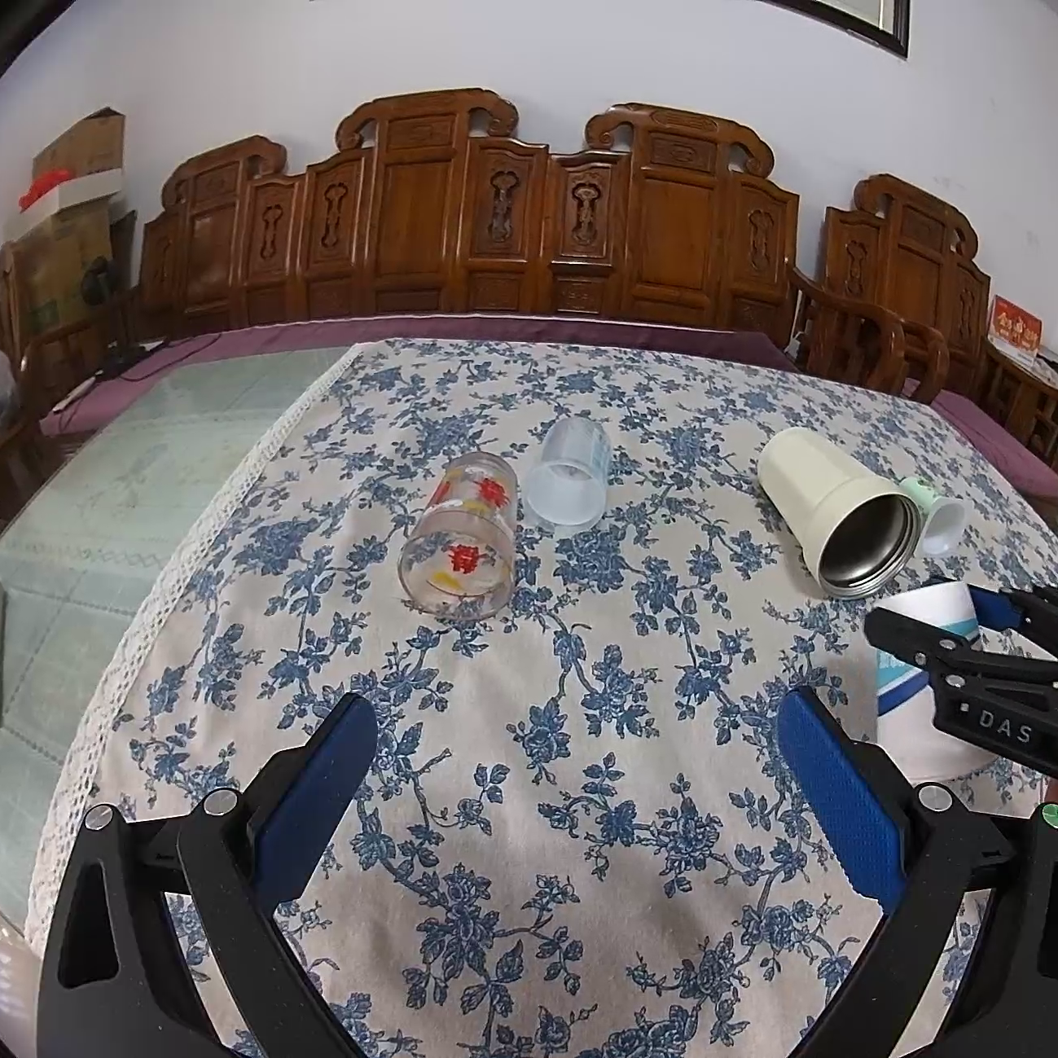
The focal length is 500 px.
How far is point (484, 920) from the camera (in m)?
0.166
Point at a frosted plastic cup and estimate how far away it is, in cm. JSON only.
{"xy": [572, 481], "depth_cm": 34.6}
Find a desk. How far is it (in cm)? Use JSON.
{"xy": [661, 815], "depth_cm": 20.9}
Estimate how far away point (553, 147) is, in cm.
102.5
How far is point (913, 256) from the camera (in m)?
1.104
